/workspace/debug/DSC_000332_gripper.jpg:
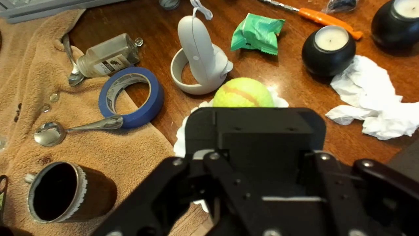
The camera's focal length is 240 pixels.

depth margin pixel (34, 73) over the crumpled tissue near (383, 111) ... 171mm.
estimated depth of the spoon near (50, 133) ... 420mm.
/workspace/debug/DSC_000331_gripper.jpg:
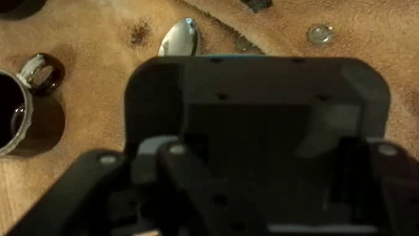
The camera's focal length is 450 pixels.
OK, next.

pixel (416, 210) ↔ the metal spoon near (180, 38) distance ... 347mm.
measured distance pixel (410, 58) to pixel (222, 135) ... 329mm.
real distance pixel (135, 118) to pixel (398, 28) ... 333mm.
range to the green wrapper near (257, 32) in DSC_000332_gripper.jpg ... 368mm.
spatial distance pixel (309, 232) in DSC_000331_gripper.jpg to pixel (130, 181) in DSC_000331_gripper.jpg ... 46mm.
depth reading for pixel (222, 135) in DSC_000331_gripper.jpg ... 138mm.
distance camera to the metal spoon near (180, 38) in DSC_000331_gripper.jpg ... 425mm.
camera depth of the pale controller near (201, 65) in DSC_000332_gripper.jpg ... 338mm.
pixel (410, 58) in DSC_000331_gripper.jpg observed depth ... 411mm.
